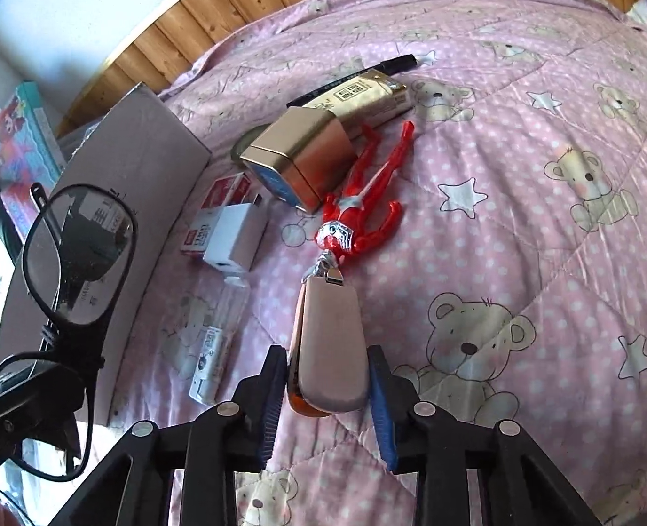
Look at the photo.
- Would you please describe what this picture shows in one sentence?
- A black two-jawed gripper reaches towards a pinkish-beige object on a quilt patterned with bears and stars, where various small items lie near a large box.
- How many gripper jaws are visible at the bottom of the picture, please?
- Two jaws
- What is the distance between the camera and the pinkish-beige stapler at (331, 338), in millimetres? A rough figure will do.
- 109 millimeters
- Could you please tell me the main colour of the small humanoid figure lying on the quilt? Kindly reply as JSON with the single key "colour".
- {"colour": "red"}
